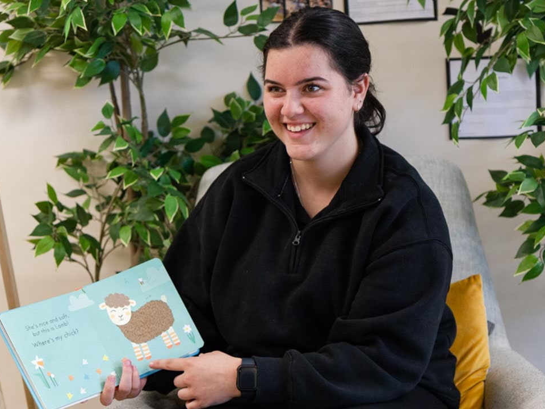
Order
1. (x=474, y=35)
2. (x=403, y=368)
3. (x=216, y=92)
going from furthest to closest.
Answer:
(x=216, y=92), (x=474, y=35), (x=403, y=368)

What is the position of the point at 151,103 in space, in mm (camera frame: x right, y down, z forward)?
(-380, -316, 2309)

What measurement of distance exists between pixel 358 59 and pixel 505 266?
3.68 ft

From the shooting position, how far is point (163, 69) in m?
2.29

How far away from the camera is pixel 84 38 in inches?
83.2

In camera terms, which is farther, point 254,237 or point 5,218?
point 5,218

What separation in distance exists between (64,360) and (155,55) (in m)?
1.08

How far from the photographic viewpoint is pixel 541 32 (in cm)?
163

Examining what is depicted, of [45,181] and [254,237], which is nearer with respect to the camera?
[254,237]

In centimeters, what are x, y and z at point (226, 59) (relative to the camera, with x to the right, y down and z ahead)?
(-14, -45, 227)

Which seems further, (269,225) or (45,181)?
(45,181)

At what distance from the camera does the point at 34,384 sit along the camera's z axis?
131cm

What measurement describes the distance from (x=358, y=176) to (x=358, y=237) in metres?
0.14

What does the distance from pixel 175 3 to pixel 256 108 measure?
389mm

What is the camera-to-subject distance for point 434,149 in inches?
89.0

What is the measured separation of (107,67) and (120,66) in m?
0.08

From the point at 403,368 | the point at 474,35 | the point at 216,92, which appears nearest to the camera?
the point at 403,368

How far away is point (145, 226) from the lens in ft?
6.93

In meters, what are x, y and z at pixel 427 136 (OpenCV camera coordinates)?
(0.48, -0.21, 2.25)

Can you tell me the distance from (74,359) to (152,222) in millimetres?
785

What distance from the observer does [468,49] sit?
197 cm

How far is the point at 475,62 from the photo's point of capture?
203 centimetres

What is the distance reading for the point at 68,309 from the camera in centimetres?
141
